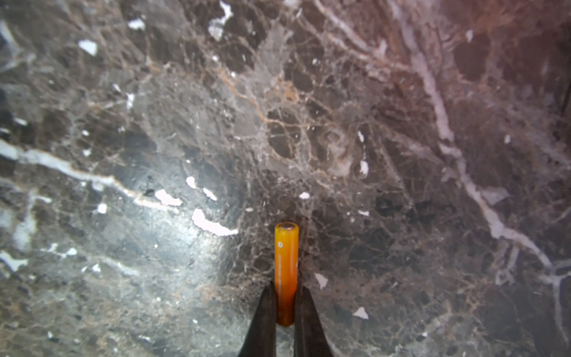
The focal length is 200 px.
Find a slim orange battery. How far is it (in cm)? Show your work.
Pixel: (286, 229)
Opposite edges: (286, 222), (286, 326)
Apparent span = 326 - 222 = 104 px
True span ≈ 4.4 cm
Depth = focal length * true span / apparent span = 200 * 4.4 / 104 = 8.5 cm
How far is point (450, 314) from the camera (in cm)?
10.6
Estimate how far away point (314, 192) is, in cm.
9.1
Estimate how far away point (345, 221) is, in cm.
9.4
